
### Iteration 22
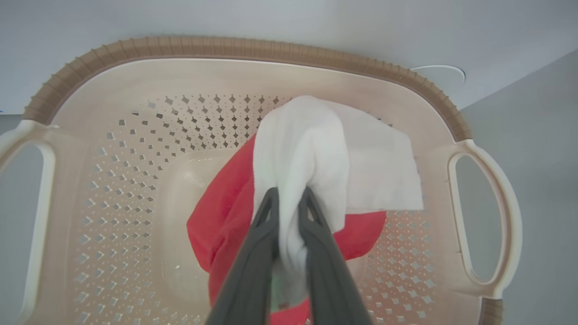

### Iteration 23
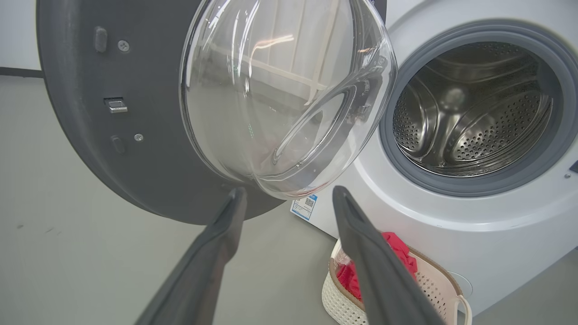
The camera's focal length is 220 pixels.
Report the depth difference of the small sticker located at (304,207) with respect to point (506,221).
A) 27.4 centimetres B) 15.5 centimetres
A) 27.4 centimetres
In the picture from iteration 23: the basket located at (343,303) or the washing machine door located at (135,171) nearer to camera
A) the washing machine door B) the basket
A) the washing machine door
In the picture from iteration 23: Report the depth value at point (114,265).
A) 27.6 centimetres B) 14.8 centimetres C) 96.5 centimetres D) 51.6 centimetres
D) 51.6 centimetres
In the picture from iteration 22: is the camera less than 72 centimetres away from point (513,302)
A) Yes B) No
A) Yes
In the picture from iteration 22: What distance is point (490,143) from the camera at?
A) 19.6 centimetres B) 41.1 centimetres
B) 41.1 centimetres
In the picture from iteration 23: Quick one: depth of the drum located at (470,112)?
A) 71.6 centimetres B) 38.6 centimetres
A) 71.6 centimetres
